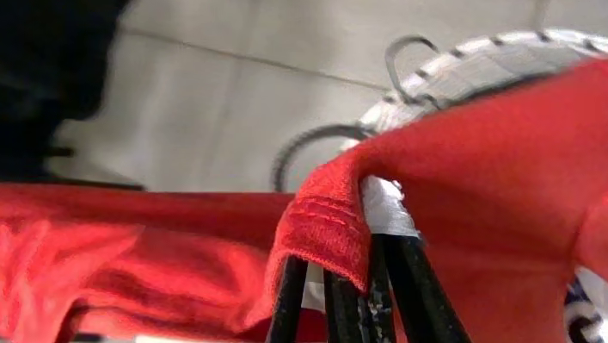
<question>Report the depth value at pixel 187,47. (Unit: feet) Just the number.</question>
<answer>4.4</answer>
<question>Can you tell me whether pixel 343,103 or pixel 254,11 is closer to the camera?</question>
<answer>pixel 343,103</answer>
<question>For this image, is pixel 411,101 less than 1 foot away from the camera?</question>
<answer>No.</answer>
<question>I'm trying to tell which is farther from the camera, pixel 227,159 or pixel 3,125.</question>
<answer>pixel 227,159</answer>
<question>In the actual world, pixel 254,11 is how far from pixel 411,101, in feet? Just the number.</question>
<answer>2.4</answer>
